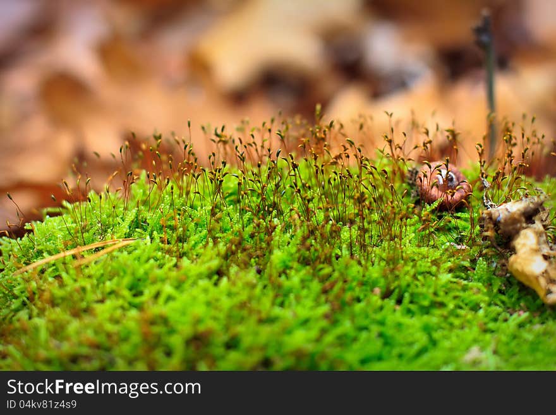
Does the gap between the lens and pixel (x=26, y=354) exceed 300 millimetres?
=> no
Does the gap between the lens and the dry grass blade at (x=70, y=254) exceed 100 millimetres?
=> yes
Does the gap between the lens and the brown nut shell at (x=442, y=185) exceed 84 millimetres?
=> yes
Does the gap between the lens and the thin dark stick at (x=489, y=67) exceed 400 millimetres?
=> no
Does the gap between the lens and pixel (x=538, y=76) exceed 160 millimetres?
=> yes
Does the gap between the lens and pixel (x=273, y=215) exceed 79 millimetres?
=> yes
